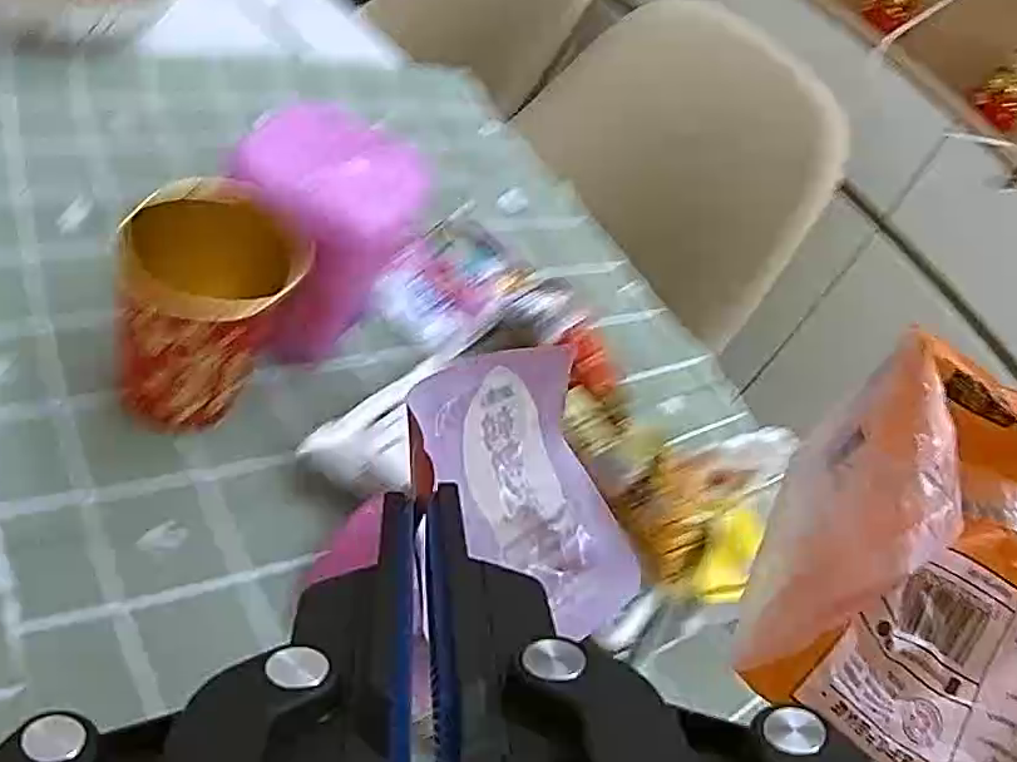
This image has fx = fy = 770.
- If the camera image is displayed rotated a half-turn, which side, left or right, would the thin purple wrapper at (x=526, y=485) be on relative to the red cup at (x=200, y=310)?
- left
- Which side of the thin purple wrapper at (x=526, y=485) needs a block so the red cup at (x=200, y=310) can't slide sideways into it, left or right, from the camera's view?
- left
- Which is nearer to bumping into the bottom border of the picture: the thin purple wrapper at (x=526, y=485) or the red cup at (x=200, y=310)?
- the thin purple wrapper
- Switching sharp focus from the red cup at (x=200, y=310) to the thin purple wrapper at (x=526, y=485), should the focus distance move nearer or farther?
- nearer
